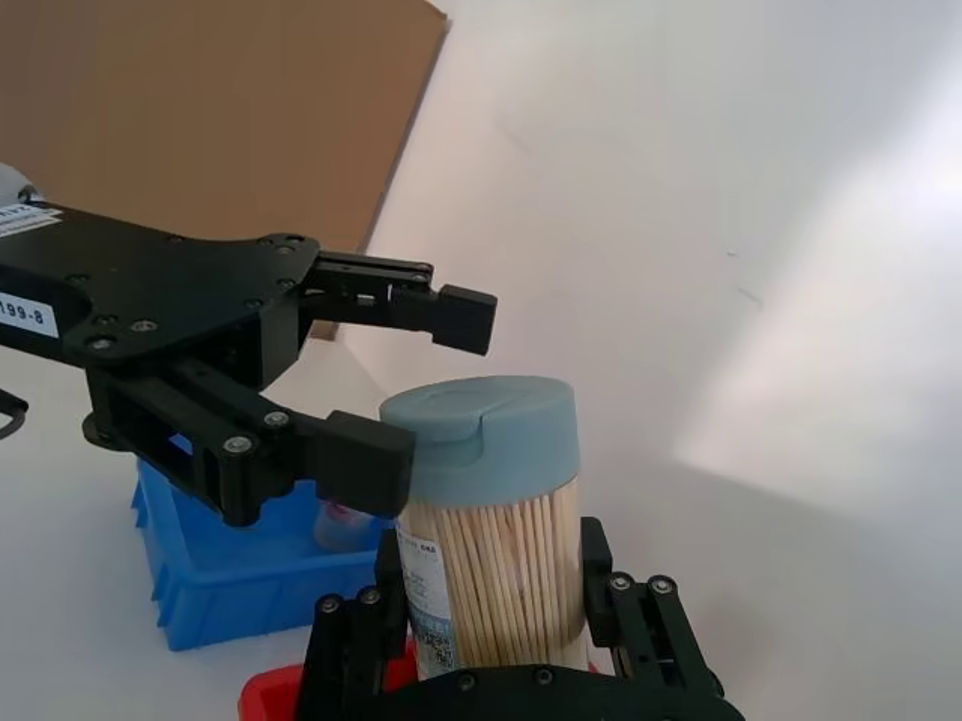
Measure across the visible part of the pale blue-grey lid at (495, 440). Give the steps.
True span ≈ 3.8 cm
Edge pixels: (415, 446), (577, 434)
Apparent span = √((577 − 415)² + (446 − 434)²) = 162 px
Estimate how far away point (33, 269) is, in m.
0.14
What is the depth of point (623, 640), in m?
0.13
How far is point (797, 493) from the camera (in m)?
0.42
